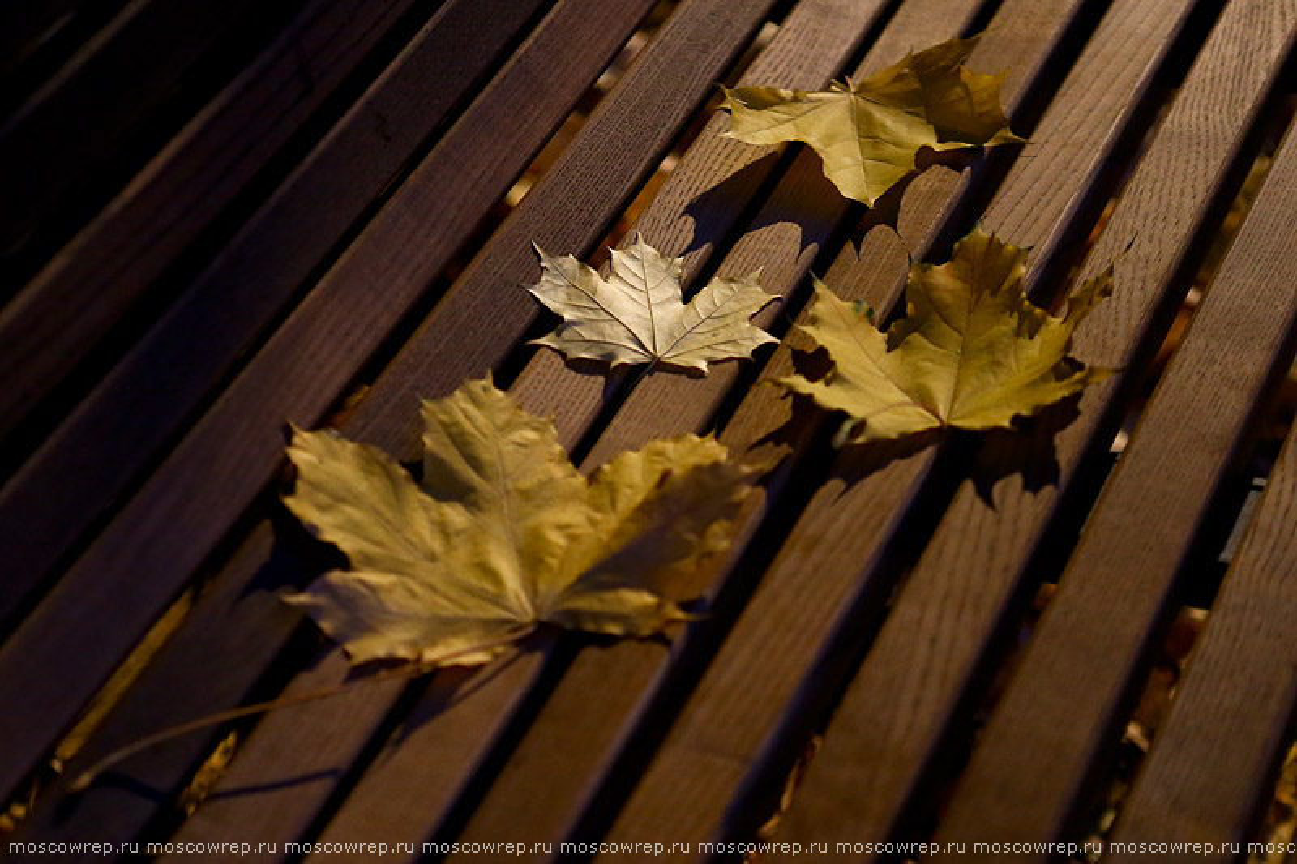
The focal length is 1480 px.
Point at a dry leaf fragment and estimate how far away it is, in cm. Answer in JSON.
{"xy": [503, 534], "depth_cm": 54.7}
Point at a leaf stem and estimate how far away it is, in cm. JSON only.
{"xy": [289, 702], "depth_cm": 53.0}
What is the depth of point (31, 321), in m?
0.552
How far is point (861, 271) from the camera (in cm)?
63.9
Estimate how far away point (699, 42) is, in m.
0.710
